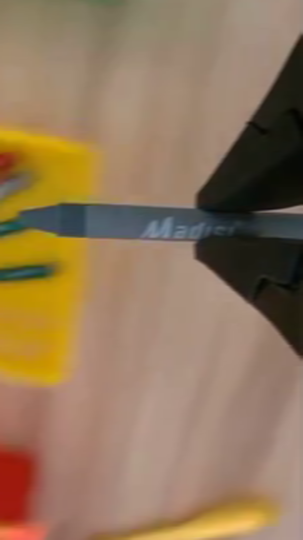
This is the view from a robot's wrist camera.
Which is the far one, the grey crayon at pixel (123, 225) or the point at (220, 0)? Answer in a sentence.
The more distant is the point at (220, 0).
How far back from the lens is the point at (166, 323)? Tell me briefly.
Around 25.3cm.
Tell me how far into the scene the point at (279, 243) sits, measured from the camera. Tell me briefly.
Looks like 6.7cm.
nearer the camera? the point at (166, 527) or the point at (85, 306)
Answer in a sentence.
The point at (85, 306) is closest.
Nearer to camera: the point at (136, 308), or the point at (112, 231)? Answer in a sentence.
The point at (112, 231) is nearer.
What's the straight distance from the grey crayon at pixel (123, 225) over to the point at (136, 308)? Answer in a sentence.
I get 15.6cm.
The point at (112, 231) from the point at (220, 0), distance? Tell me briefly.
About 16.4cm apart.
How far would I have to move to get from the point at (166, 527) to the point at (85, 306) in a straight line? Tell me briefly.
Roughly 16.4cm.
